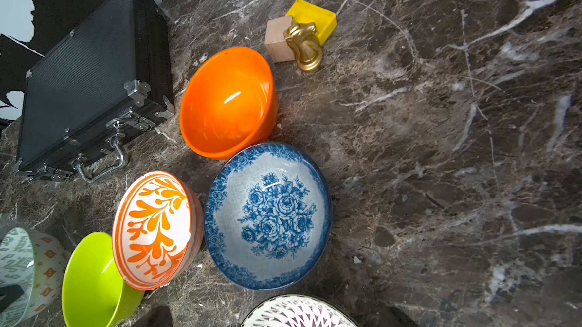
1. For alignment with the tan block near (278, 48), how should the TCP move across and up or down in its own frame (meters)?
Right: 0.005 m, up: 0.110 m
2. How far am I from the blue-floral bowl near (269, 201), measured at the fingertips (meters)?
0.144 m
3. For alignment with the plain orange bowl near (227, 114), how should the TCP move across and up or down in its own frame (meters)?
Left: 0.055 m, up: 0.046 m
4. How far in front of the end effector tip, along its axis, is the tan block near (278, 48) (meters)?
0.233 m
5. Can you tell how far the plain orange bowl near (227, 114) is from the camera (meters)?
0.262 m
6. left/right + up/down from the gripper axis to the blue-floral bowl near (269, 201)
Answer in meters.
Left: 0.004 m, down: 0.027 m
